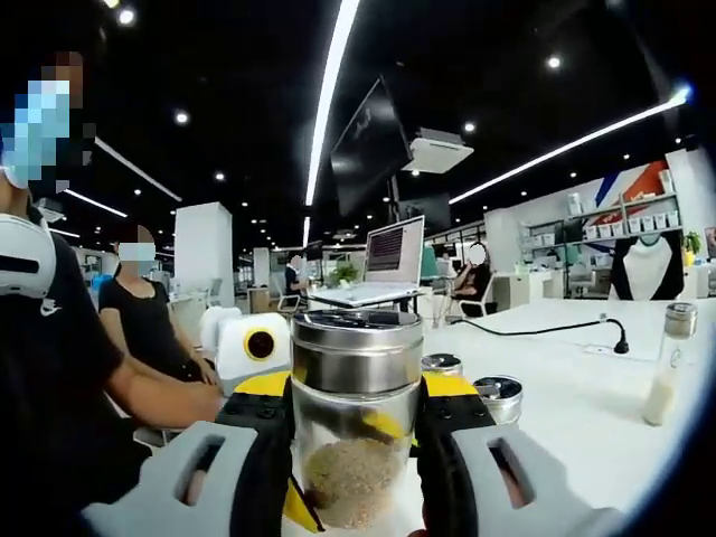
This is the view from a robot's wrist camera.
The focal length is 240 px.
- closer to viewer the spot at (280, 414) vs the spot at (424, 141): the spot at (280, 414)
- the spot at (556, 219)/the spot at (538, 158) farther from lens: the spot at (556, 219)
- camera distance difference the spot at (556, 256) vs the spot at (430, 260): 5.1 feet
